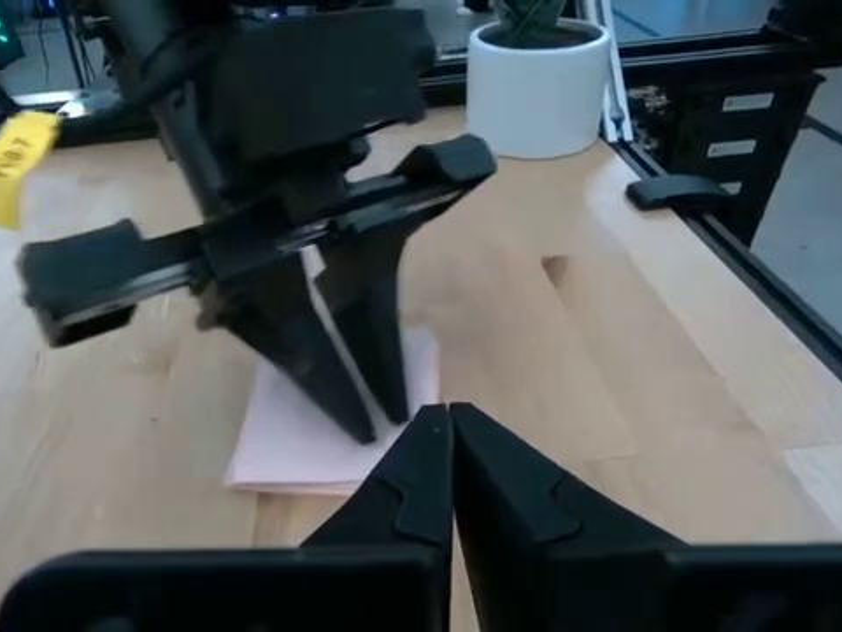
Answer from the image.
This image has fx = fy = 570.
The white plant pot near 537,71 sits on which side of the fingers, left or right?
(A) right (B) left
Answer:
(A) right
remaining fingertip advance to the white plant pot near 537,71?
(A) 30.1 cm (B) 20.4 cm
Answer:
(A) 30.1 cm
